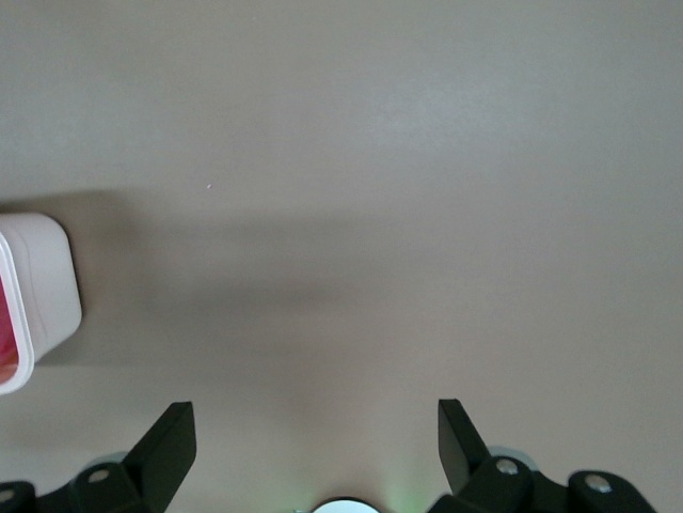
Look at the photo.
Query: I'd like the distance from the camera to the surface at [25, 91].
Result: 22.4 inches
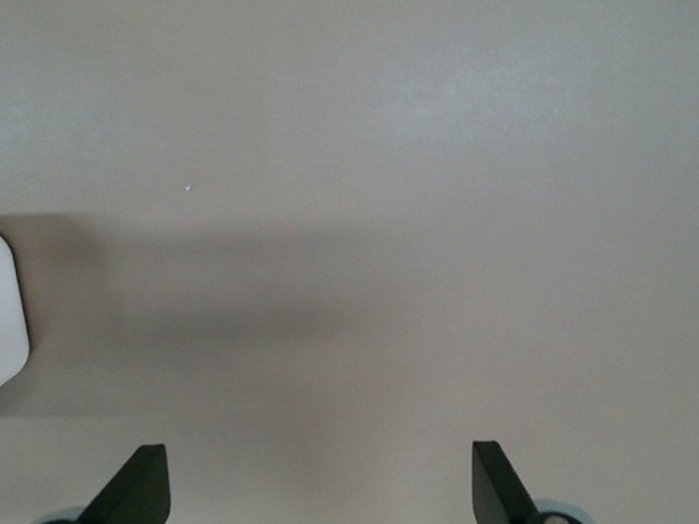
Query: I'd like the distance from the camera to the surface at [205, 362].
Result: 25.0 inches
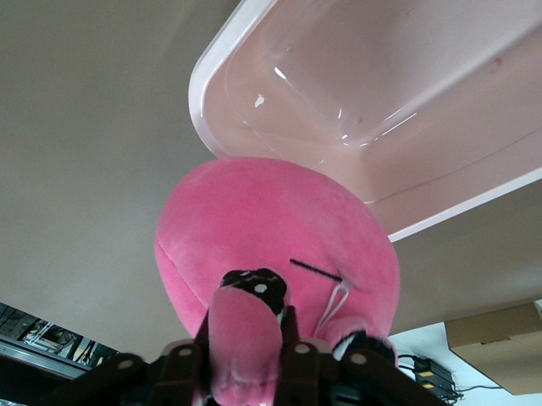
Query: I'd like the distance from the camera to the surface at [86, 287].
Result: 31.4 inches
